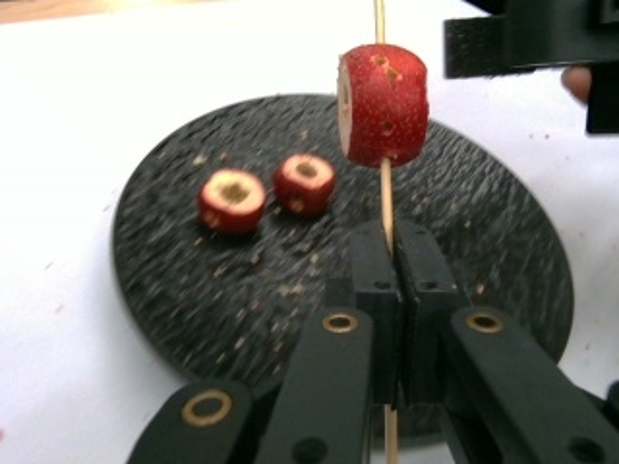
- Along the optical axis, what's the offset from the dark plate near (176, 290) to the white counter near (22, 145) (inches)? Digits only.
= 2.9
- Along the optical axis, what's the offset from the spot at pixel (169, 416) to the spot at pixel (294, 113) (inches)? Digits only.
= 7.9
- Along the optical axis, what's the offset from the spot at pixel (136, 343) to the spot at pixel (293, 62) (inches)? Digits only.
= 6.8
- Along the optical axis, what's the offset from the spot at pixel (602, 292) to the spot at pixel (252, 60) (inches)? Digits only.
= 4.8
- Estimate the distance that separates the spot at pixel (293, 62) and the spot at pixel (93, 202). In inches, please. Digits only.
= 7.8
- What's the camera's distance to the spot at pixel (93, 202) (inches)? Digits only.
= 8.5
- What is the distance between the spot at pixel (294, 113) and the white counter near (22, 145), measured point to point (inches)? Digits only.
= 5.9
